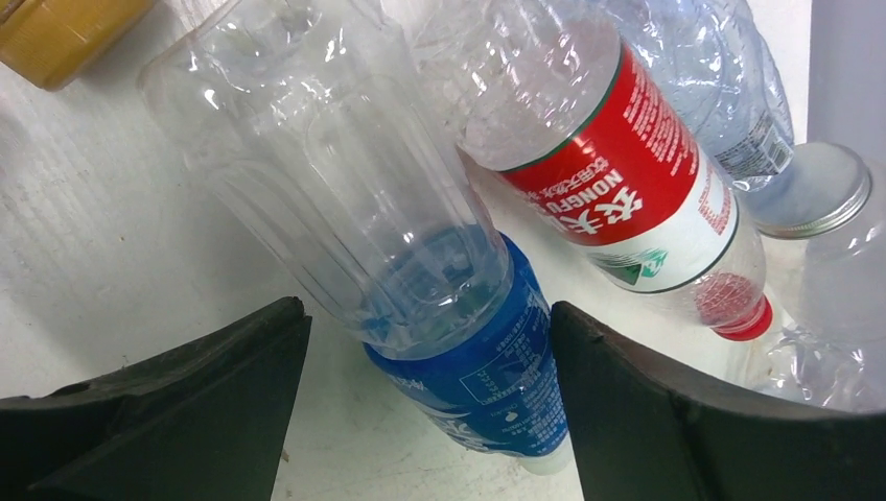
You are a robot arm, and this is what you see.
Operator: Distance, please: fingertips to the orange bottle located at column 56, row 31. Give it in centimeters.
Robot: Approximately 11.4 cm
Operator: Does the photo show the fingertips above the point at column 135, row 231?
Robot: No
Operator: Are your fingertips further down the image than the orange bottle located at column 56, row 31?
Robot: Yes
